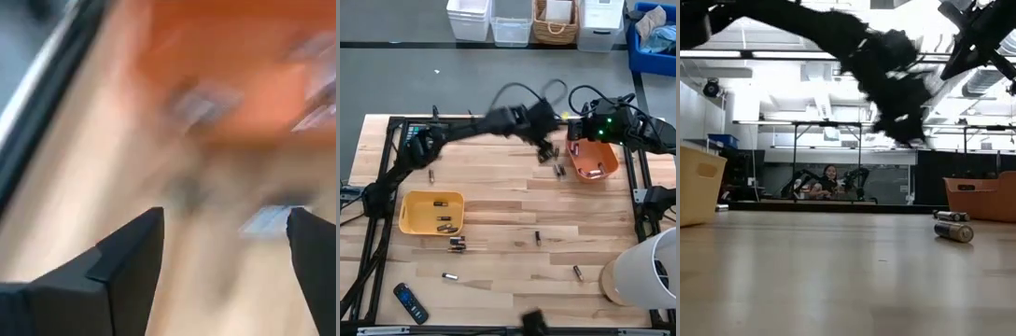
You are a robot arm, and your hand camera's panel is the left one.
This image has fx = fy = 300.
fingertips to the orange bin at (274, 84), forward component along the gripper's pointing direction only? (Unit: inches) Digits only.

7.1

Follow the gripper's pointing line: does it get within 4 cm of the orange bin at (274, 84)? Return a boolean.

false

